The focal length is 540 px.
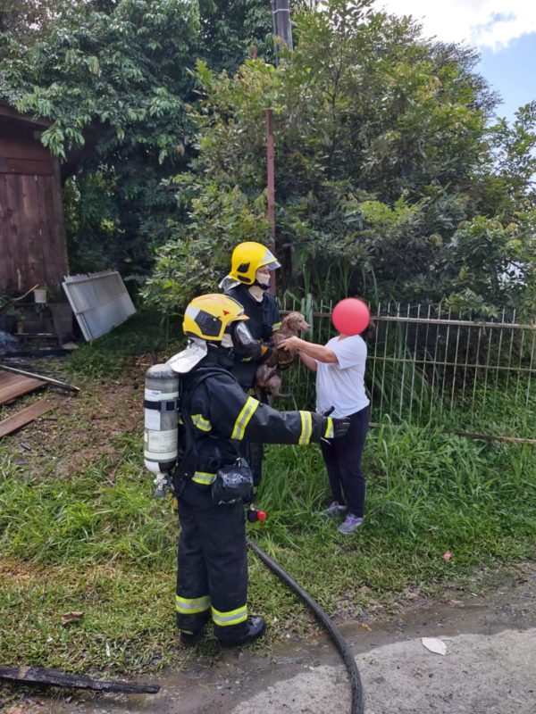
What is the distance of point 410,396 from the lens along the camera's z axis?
15.7 ft

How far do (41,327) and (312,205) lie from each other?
477 cm

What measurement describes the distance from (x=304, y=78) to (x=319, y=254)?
4.95ft

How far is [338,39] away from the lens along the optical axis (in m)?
4.71

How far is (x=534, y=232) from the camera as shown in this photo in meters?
4.86

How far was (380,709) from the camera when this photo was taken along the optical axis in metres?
2.42

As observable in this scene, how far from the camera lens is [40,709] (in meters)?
2.46

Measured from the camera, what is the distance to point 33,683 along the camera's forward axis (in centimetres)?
256

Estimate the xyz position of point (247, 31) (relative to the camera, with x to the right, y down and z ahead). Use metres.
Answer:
(-0.30, -4.86, 8.12)

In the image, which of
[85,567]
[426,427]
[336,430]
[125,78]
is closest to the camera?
[336,430]

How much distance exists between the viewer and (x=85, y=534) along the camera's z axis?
3652mm

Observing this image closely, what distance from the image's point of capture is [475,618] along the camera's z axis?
3080mm

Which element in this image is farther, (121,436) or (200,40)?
(200,40)

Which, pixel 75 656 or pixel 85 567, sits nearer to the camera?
pixel 75 656

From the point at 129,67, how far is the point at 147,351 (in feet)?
12.6

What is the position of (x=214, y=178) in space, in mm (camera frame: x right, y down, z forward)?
(-524, -1758, 5363)

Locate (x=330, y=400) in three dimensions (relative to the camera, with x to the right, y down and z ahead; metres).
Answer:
(0.41, 0.28, 3.56)

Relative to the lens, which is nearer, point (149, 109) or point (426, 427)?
point (426, 427)

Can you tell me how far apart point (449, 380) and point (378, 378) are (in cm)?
83

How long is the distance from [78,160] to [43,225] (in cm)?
120

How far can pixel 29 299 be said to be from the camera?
26.2ft

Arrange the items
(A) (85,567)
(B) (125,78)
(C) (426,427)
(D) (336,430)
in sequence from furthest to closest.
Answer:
(B) (125,78) > (C) (426,427) > (A) (85,567) > (D) (336,430)

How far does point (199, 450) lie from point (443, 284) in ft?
10.1
